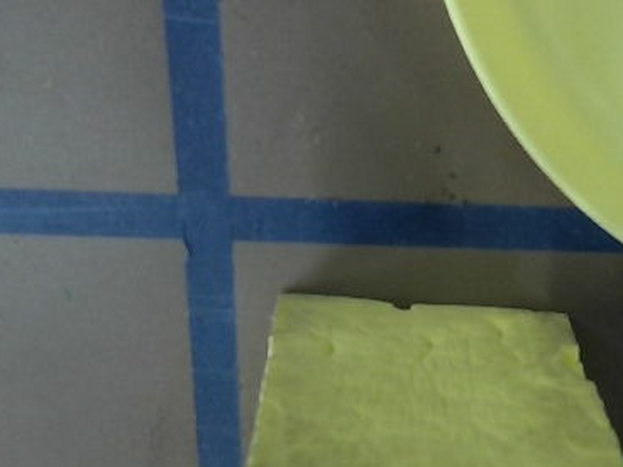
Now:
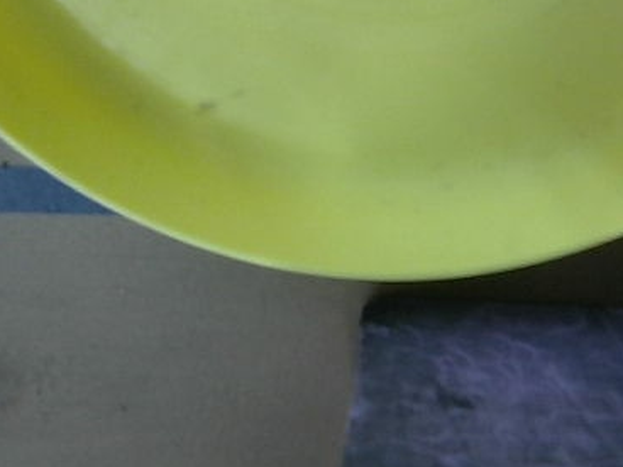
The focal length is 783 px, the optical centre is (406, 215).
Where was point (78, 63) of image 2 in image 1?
[589, 114]
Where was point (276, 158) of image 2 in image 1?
out of view
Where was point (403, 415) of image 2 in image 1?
out of view
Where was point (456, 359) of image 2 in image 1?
out of view
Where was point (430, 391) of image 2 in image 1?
out of view
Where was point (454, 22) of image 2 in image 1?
out of view
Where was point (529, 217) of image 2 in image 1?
out of view
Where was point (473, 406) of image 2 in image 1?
out of view
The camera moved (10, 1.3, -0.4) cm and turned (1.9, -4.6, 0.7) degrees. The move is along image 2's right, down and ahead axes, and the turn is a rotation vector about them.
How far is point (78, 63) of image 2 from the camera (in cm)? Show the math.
Same point in image 1: (589, 114)
Lens distortion: small
Without the rotation = (589, 114) rotated by (-1.9, 4.6, -0.7) degrees = (655, 136)
Parallax in x = 655 - 78 = 577 px
Pixels from centre = 655 - 406 = 249 px
Depth = (focal length · move right - pixels from centre · move ahead) / parallax = (783 · 10 - 249 · (-0.4)) / 577 = (7830 - (-99.6)) / 577 = 7929.6 / 577 = 13.7 cm
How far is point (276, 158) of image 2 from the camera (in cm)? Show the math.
Same point in image 1: out of view, so can't triangulate
Estimated depth ≈ 14.3 cm
